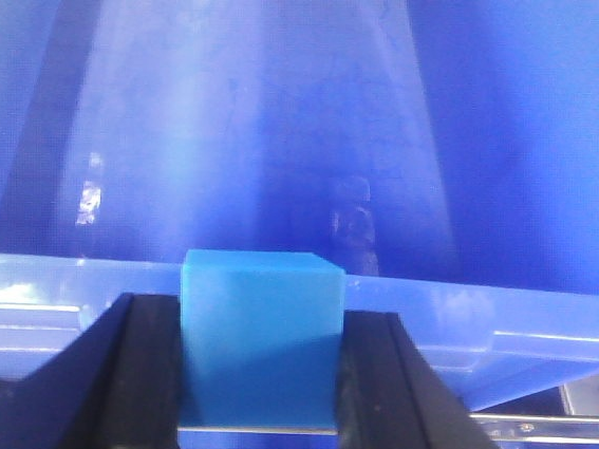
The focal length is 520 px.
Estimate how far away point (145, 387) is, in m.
0.085
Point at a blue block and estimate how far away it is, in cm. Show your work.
Location: (262, 312)
Opposite edges: (184, 338), (339, 340)
Apparent size = √((339 − 184)² + (340 − 338)²) = 155 px
Real size ≈ 3.1 cm
Distance from the camera = focal length × real size / apparent size = 520 × 3.1 / 155 = 10.4 cm
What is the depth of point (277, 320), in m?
0.102
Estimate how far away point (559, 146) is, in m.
0.286
